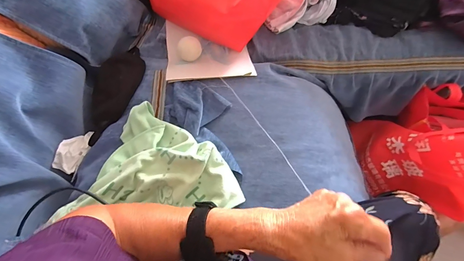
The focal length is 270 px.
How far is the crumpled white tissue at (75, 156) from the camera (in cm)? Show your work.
Edge pixels: (91, 131), (66, 174)
Actual span ≈ 9.7 cm
Apparent span = √((91 - 66)² + (174 - 131)²) = 50 px
Distance = focal length · actual span / apparent span = 270 · 9.7 / 50 = 52.4 cm
